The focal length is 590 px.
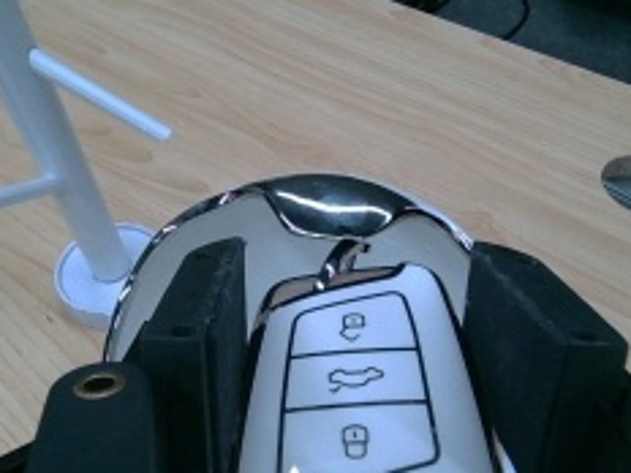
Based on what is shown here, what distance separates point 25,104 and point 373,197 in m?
0.13

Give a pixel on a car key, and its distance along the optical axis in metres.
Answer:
(360, 444), 0.084 metres

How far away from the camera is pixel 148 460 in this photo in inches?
2.23

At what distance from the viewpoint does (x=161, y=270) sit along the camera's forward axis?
0.661 ft

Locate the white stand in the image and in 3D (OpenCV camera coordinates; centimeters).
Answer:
[25, 93], at (-10.4, -5.1, 21.3)

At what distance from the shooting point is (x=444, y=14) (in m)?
1.67

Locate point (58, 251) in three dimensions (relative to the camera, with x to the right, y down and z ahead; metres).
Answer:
(-0.144, 0.009, 0.328)

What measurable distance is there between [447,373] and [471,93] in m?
0.34

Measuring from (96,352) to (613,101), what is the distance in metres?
0.35

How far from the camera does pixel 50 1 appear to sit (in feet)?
1.64

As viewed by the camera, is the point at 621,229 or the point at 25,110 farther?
the point at 621,229

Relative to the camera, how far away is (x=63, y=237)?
1.095 feet

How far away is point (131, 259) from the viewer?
0.995 feet

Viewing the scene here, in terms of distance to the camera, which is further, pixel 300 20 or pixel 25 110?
pixel 300 20

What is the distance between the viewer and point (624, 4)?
1671mm

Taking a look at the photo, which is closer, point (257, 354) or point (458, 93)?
point (257, 354)

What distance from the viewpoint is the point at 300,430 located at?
0.286 feet

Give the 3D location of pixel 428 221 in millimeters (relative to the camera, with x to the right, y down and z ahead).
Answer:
(36, -5, 188)

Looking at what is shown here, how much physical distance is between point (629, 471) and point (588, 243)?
10.86 inches
